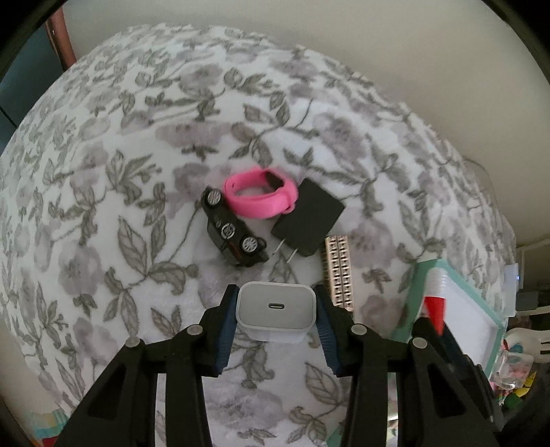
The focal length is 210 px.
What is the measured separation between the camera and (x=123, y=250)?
0.513ft

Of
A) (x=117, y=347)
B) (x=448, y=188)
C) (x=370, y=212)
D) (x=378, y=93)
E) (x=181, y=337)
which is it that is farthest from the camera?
(x=378, y=93)

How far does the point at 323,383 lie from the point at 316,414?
0.125ft

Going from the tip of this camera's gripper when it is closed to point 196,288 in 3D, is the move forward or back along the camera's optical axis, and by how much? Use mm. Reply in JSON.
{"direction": "forward", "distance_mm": 31}

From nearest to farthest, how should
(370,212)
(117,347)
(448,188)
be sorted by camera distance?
(117,347)
(370,212)
(448,188)

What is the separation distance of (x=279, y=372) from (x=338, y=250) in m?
0.117

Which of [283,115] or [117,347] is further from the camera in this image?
[283,115]

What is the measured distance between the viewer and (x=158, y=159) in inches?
6.99

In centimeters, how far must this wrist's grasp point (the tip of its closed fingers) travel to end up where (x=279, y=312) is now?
2.9

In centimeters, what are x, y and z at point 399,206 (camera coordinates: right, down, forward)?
(14.2, -3.4, 20.9)

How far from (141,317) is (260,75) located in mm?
317

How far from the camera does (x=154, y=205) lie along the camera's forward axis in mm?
170

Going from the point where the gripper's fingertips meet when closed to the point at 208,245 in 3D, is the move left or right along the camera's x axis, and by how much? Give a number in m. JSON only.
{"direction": "left", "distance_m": 0.055}

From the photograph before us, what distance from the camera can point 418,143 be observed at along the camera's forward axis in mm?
244

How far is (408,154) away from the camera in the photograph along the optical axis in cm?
23.3

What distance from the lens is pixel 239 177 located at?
177 millimetres

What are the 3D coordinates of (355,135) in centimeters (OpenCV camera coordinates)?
(9.9, -12.3, 22.2)

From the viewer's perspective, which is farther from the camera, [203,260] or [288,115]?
[288,115]

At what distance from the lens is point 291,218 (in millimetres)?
160

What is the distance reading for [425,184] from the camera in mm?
225

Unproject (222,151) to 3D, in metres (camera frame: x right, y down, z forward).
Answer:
(-0.050, -0.083, 0.191)

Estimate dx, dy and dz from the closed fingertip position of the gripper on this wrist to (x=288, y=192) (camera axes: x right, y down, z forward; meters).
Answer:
(0.010, -0.065, 0.011)

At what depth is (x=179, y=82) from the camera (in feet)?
0.690

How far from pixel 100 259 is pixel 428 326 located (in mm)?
278

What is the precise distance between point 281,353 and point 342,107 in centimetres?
29.2

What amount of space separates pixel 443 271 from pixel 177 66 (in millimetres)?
413
